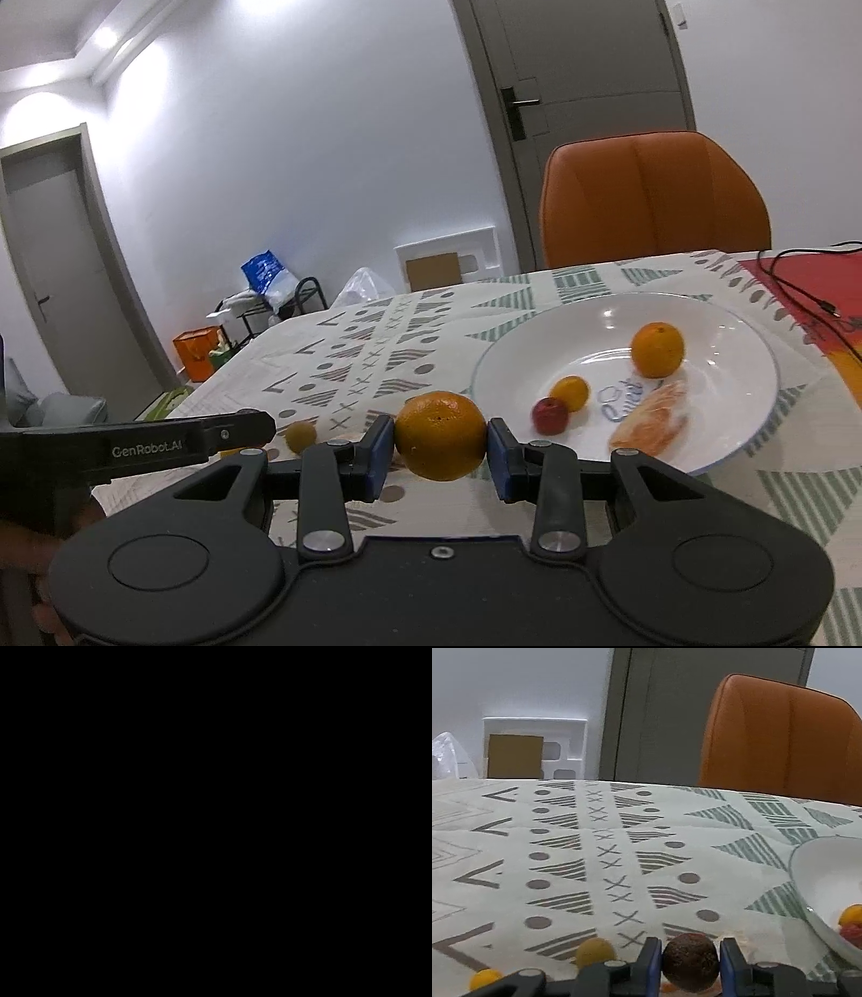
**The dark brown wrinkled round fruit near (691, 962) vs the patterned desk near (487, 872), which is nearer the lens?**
The dark brown wrinkled round fruit, by the look of it.

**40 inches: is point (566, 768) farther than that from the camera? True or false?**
true

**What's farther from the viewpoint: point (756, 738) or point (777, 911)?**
It would be point (756, 738).

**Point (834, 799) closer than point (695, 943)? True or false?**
false

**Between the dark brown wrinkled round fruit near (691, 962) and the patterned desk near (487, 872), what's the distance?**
About 9.2 inches apart.

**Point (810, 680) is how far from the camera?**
Maybe 65.0 inches.

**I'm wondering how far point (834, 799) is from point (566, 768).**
Best guess: 46.6 inches.

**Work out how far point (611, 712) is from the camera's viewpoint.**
Depth: 65.0 inches.

